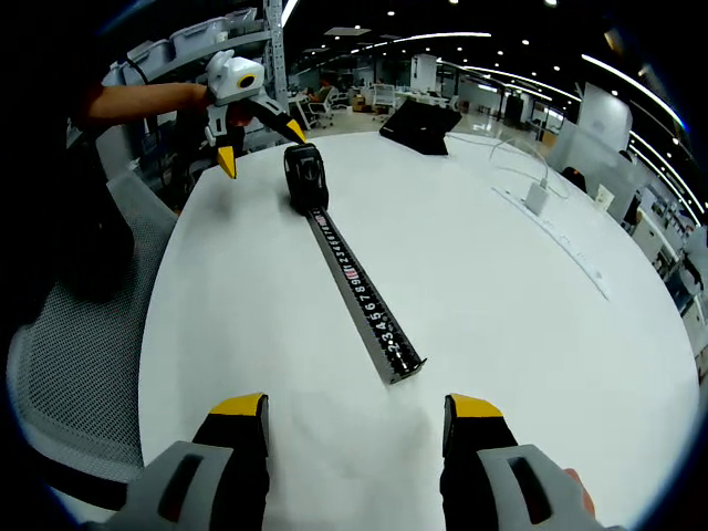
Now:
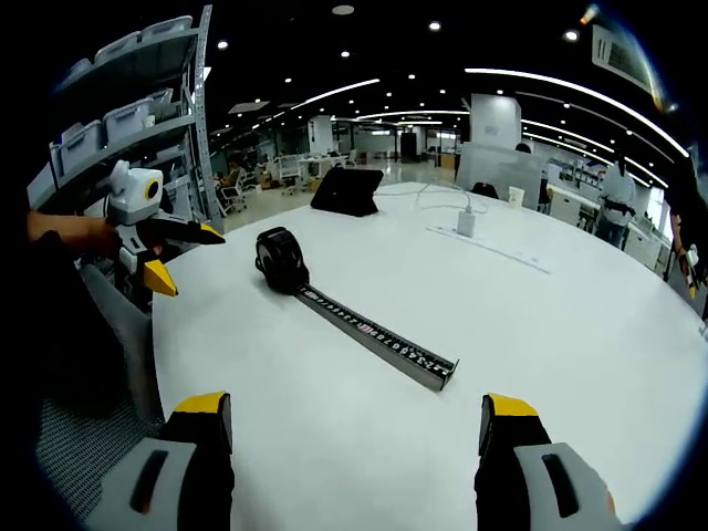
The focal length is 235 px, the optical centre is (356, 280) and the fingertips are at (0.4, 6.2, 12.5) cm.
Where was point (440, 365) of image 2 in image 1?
[404, 354]
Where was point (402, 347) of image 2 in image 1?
[375, 311]
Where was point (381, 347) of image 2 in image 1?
[354, 302]
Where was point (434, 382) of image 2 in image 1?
[387, 370]
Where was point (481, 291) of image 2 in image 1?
[517, 281]
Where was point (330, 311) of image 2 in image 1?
[328, 242]
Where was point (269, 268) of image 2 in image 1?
[289, 182]
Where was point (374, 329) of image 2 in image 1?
[359, 277]
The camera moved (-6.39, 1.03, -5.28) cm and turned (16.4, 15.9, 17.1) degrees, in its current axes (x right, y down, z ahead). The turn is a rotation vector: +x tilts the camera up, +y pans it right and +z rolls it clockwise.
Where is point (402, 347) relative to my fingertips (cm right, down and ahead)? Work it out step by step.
Match in image 1: (375, 311)
Lens distortion: small
Corrected for the turn = (375, 311) rotated by (-16.4, -15.9, -17.1) degrees = (329, 387)
Disparity in x = 329 - 402 = -73 px
Pixels from centre = 329 - 356 = -27 px
Depth = (focal length * move right - pixels from centre * move ahead) / disparity = (235 * (-6.39) - (-27) * (-5.28)) / (-73) = (-1501.65 - 142.56) / (-73) = -1644.21 / (-73) = 22.5 cm
Right of the camera ≈ 4.5 cm
Down from the camera ≈ 6.7 cm
From the fingertips = (right, down, depth) - fingertips = (4.5, 6.7, 22.5) - (0.4, 6.2, 12.5) = (4.1, 0.5, 10.0) cm
Between the fingers? no
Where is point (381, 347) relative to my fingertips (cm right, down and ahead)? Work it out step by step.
Match in image 1: (354, 302)
Lens distortion: small
Corrected for the turn = (354, 302) rotated by (-16.4, -15.9, -17.1) degrees = (303, 386)
Disparity in x = 303 - 381 = -78 px
Pixels from centre = 303 - 356 = -53 px
Depth = (focal length * move right - pixels from centre * move ahead) / disparity = (235 * (-6.39) - (-53) * (-5.28)) / (-78) = (-1501.65 - 279.84) / (-78) = -1781.49 / (-78) = 22.8 cm
Right of the camera ≈ 2.4 cm
Down from the camera ≈ 6.7 cm
From the fingertips = (right, down, depth) - fingertips = (2.4, 6.7, 22.8) - (0.4, 6.2, 12.5) = (2.0, 0.5, 10.3) cm
Between the fingers? no
